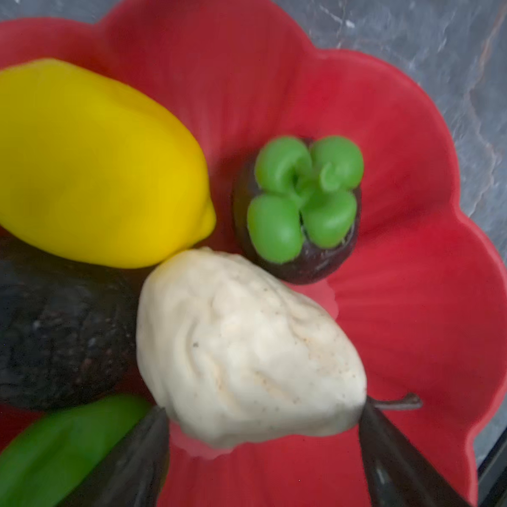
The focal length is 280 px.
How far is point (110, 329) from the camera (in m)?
0.109
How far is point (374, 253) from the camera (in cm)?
14.8
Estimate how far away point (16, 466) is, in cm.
9.0
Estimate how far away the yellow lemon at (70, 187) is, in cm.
9.1
